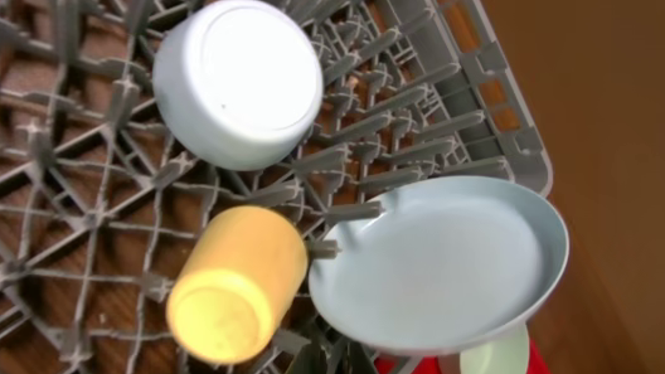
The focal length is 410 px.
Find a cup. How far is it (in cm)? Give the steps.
Pixel: (242, 275)
Endpoints: (194, 356), (279, 215)
Span in the image = √((279 - 194)² + (356 - 215)²) = 165 px
True span ≈ 9.0 cm
Distance from the camera = focal length · true span / span in the image = 410 · 9.0 / 165 = 22.4 cm
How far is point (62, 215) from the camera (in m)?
0.268
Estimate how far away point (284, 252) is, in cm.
23.8
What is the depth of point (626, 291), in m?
0.655
